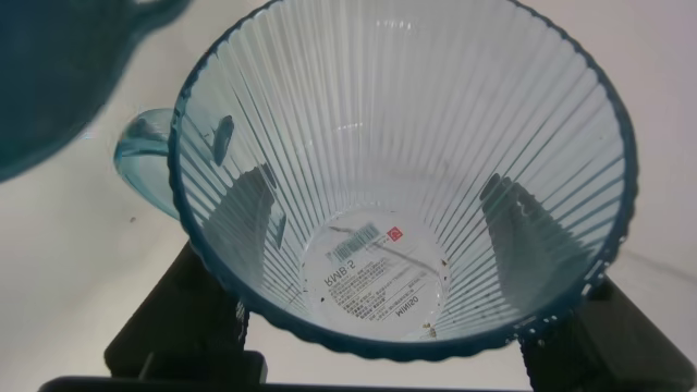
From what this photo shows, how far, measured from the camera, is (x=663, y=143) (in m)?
0.325

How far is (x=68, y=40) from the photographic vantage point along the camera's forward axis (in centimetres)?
18.8

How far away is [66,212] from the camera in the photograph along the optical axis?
0.745ft

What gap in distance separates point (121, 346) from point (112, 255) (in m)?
0.255

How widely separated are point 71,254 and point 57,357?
0.310 feet

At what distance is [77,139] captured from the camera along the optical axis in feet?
0.702

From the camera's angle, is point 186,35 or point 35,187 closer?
point 35,187

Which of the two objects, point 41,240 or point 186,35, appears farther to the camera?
point 186,35

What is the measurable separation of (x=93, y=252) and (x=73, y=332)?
72 mm

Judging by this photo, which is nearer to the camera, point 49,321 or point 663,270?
point 49,321

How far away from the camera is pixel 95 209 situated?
0.246m

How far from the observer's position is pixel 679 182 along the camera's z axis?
31.6 centimetres

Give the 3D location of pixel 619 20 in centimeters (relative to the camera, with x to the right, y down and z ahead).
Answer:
(26.8, -17.6, 34.3)

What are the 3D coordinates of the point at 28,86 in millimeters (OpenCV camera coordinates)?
(-163, -58, 180)

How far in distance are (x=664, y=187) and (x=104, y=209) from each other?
470 millimetres

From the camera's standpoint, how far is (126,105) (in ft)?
0.773

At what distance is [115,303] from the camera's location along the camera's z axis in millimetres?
306
